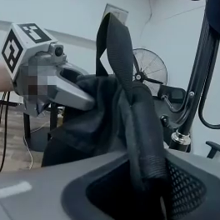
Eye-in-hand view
the surface at (156, 96) range from camera	3.9 feet
the surface at (214, 140) camera distance	2.9 feet
range to the surface at (157, 47)	5.8 feet
the surface at (85, 14) depth value	6.2 feet
farther-by the surface at (145, 28) vs the surface at (53, 82)	6.3 feet
the surface at (150, 38) camera depth	6.5 feet
the surface at (150, 38)–the surface at (53, 82) distance	7.6 feet
